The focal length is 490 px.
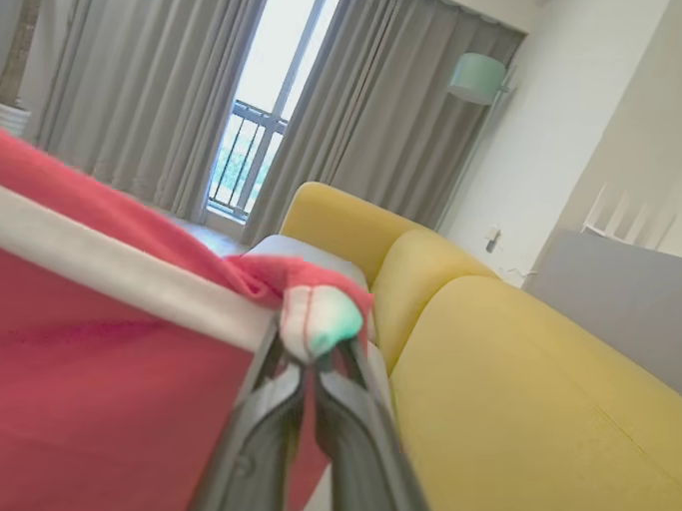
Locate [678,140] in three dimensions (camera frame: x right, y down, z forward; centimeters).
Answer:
(102.4, -35.0, 156.6)

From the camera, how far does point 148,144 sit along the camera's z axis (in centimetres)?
349.2

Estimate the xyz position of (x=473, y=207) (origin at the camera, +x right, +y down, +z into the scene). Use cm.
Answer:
(72.0, -26.2, 275.7)

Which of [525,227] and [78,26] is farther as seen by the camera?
[78,26]

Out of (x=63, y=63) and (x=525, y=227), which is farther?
(x=63, y=63)

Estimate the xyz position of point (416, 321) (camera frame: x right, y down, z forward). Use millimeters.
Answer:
(232, 205, 1528)

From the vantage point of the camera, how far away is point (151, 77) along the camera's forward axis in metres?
3.42

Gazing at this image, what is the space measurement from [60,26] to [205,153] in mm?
1264

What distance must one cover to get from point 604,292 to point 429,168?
238.2 centimetres

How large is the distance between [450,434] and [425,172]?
2.81 meters

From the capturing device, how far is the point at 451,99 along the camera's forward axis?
3.44m

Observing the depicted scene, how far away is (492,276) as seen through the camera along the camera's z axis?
1.46 meters

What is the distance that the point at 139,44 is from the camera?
3404mm

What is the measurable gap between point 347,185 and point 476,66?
111.2cm

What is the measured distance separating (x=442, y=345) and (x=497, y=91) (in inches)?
86.55

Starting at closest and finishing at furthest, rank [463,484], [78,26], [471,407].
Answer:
[463,484]
[471,407]
[78,26]

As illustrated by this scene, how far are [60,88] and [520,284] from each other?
3.37 m

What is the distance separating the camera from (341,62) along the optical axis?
11.232ft

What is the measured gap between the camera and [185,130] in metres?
3.48

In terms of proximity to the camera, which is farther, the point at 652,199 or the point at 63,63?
the point at 63,63

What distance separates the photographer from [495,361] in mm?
857

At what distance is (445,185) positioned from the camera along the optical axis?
3508 millimetres

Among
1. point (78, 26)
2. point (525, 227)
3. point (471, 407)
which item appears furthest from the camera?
point (78, 26)
